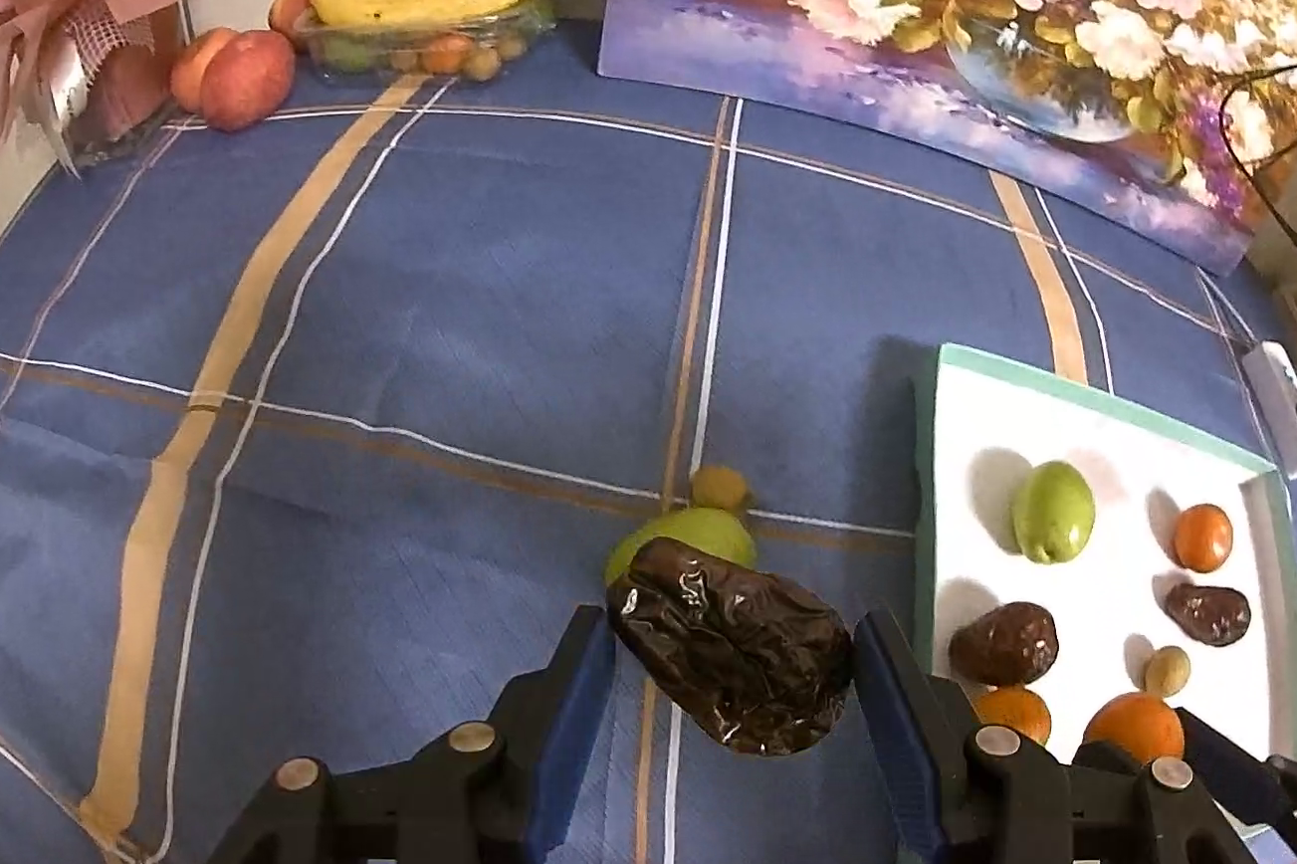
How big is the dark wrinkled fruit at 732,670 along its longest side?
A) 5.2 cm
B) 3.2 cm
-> A) 5.2 cm
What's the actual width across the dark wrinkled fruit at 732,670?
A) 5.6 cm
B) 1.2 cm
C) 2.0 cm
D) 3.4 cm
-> D) 3.4 cm
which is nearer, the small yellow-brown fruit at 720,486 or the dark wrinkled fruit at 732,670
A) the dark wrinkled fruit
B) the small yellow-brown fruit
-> A) the dark wrinkled fruit
